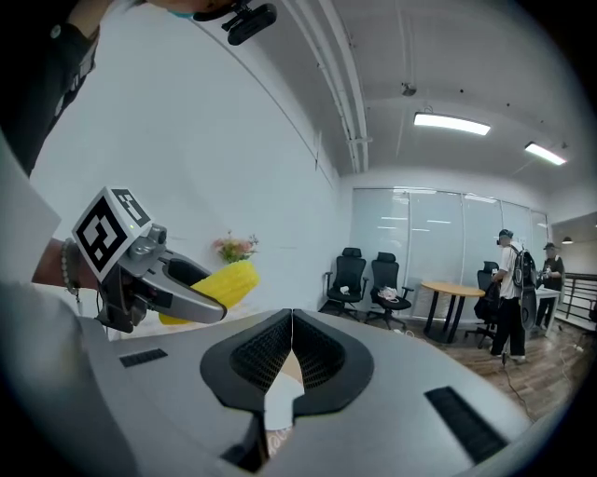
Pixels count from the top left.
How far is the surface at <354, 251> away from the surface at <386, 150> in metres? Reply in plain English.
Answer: Straight-line distance, the surface at <354, 251> to the surface at <386, 150>: 2.2 m.
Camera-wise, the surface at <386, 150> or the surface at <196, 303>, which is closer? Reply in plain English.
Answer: Between the surface at <386, 150> and the surface at <196, 303>, the lens is nearest to the surface at <196, 303>.
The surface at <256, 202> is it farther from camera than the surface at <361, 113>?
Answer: No.
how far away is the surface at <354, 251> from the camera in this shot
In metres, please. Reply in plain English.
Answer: Looking through the camera, the surface at <354, 251> is about 2.4 m away.
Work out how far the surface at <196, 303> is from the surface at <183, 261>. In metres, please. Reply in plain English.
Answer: The straight-line distance between the surface at <196, 303> and the surface at <183, 261> is 0.1 m.
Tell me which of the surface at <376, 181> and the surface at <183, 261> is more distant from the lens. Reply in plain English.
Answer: Checking the surface at <376, 181> against the surface at <183, 261>, the farther from the camera turns out to be the surface at <376, 181>.
